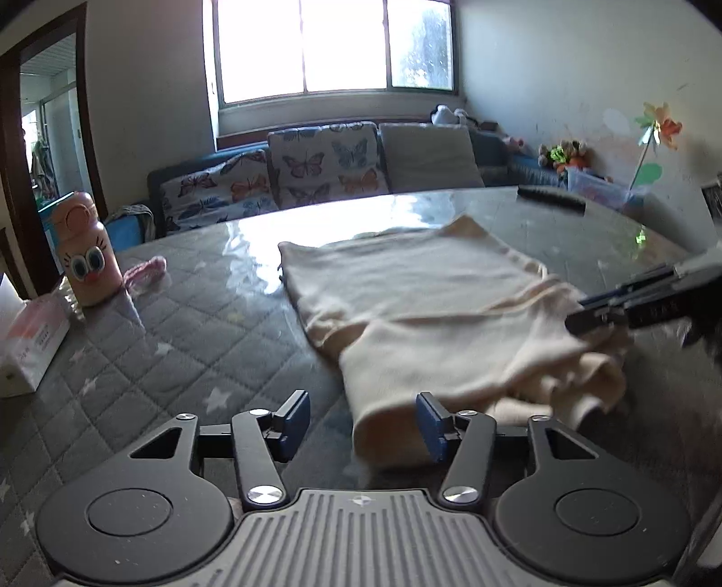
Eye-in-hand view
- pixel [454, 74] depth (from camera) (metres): 2.4
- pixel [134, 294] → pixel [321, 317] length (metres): 0.3
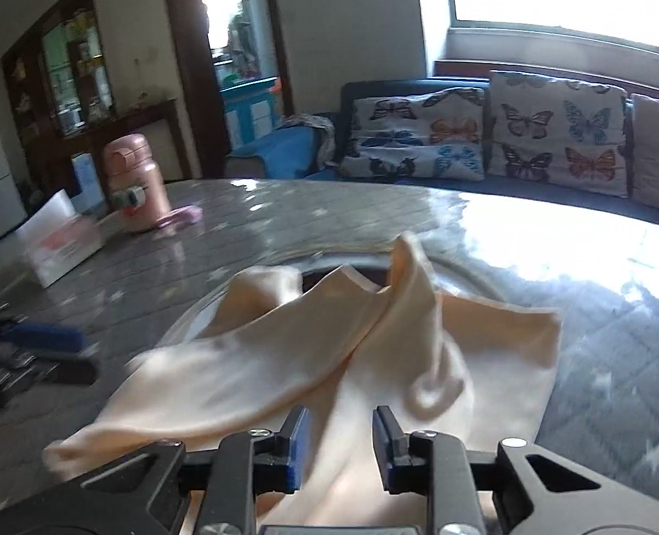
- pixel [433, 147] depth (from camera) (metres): 1.6
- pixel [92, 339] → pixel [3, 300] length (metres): 0.3
